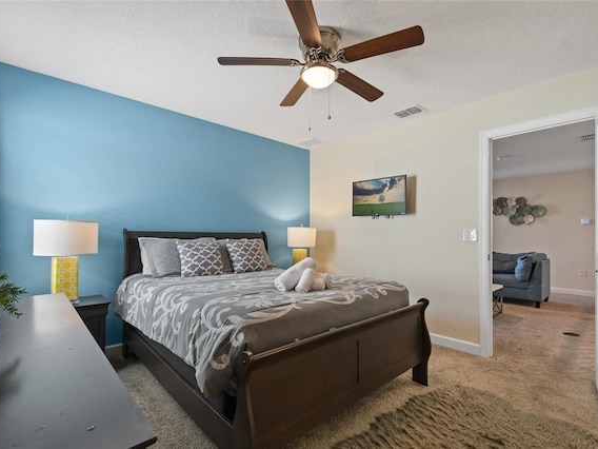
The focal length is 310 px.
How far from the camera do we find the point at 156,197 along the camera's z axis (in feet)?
11.2

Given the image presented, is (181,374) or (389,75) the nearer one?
(181,374)

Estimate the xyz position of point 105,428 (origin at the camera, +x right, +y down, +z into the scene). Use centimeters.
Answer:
(-37, 39, 59)

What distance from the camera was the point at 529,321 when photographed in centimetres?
413

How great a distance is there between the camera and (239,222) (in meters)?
4.12

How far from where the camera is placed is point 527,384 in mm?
2431

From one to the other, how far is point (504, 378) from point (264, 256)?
2.55 meters

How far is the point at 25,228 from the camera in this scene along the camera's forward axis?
2.68m

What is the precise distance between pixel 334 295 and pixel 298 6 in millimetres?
1648

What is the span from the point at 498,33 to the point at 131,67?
2.81 metres

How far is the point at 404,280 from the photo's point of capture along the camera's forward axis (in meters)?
3.69

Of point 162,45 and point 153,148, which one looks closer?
point 162,45

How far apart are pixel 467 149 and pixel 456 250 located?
1.06m

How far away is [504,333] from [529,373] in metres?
1.15

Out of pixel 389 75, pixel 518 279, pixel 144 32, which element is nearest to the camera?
pixel 144 32

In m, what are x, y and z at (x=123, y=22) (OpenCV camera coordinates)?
(-1.16, -1.33, 2.07)

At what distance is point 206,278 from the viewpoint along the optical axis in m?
2.83

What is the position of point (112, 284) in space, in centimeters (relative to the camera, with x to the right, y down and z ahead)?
(-186, 59, 312)

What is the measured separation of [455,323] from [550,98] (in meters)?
2.29

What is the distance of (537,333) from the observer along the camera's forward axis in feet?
12.0

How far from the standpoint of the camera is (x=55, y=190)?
281 cm

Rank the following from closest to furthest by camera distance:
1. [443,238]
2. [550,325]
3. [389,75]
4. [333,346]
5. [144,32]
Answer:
[333,346] → [144,32] → [389,75] → [443,238] → [550,325]

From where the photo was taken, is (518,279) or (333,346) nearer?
(333,346)
